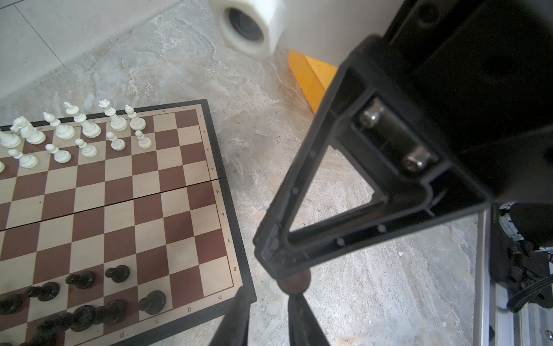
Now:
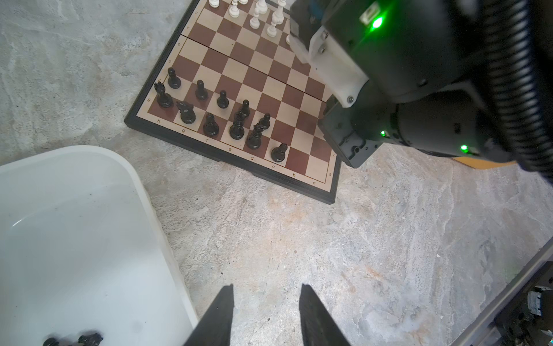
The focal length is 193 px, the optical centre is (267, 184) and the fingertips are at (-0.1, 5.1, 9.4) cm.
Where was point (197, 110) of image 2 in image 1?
[13, 331]
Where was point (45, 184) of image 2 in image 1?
out of view
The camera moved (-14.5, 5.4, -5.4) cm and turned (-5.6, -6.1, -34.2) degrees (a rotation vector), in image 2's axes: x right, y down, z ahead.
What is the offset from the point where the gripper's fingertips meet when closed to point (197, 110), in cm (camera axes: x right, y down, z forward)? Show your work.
Match in image 1: (13, 331)
Lens distortion: small
Corrected for the turn = (13, 331) rotated by (5.6, 6.1, 34.2) degrees = (41, 155)
Disparity in x = 41 − 197 = -156 px
Pixels from centre = 41 − 267 = -226 px
Depth = (focal length × move right − pixels from centre × move ahead) ÷ disparity = (193 × (-14.5) − (-226) × (-5.4)) ÷ (-156) = (-2798.5 − 1220.4) ÷ (-156) = -4018.9 ÷ (-156) = 25.8 cm
Right of the camera ≈ -9.3 cm
Down from the camera ≈ -9.2 cm
From the fingertips = (right, down, depth) − fingertips = (-9.3, -9.2, 25.8) − (-0.1, 5.1, 9.4) = (-9.2, -14.3, 16.4) cm
Would the fingertips close on that exact spot? no
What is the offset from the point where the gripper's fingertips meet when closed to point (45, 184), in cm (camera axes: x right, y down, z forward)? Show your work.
Match in image 1: out of view, so can't triangulate
Depth ≈ 18.8 cm
Right of the camera = (x − centre x) × depth ÷ focal length = (45 − 267) × 18.8 ÷ 193 = -21.6 cm
Down from the camera = (y − centre y) × depth ÷ focal length = (184 − 184) × 18.8 ÷ 193 = 0.0 cm
From the fingertips = (right, down, depth) − fingertips = (-21.6, 0.0, 18.8) − (-0.1, 5.1, 9.4) = (-21.5, -5.1, 9.4) cm
Would the fingertips close on that exact spot? no
